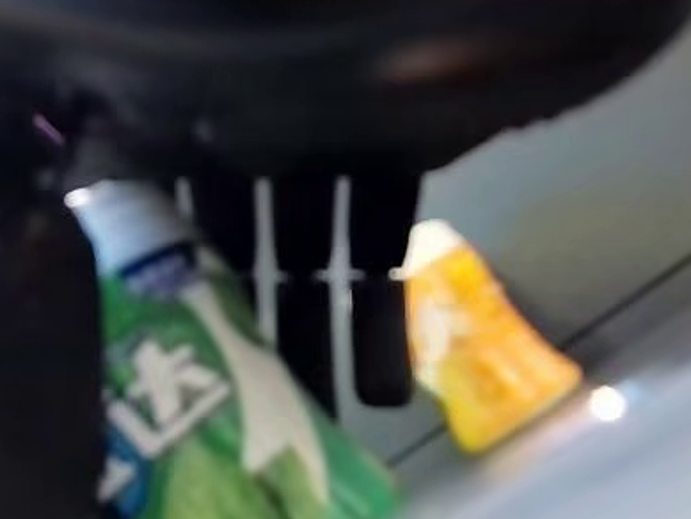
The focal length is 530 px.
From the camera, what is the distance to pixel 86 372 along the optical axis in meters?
0.06

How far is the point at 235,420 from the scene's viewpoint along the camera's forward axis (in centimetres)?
7.7

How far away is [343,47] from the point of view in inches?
2.03

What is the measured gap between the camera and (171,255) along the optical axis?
0.282 ft

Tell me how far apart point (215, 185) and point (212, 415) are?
0.04 metres

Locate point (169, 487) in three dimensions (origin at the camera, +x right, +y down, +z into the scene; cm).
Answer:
(-2.6, 3.3, 7.4)

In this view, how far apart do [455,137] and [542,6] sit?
17 millimetres

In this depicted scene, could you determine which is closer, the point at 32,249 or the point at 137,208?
the point at 32,249

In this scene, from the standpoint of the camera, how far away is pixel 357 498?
79 millimetres

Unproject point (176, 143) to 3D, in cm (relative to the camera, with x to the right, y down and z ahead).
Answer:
(-2.1, -1.5, 6.7)

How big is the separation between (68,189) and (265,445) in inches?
1.82

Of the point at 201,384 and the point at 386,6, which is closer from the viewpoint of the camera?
the point at 386,6

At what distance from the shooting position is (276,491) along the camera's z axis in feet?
0.25

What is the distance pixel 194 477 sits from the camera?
74 millimetres

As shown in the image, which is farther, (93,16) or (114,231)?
(114,231)

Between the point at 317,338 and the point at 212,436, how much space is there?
44mm

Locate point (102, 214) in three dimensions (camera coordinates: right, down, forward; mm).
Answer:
(-41, -8, 86)

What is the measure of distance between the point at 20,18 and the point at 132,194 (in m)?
0.05

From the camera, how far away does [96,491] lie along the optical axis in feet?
0.23

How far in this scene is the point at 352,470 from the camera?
81 mm
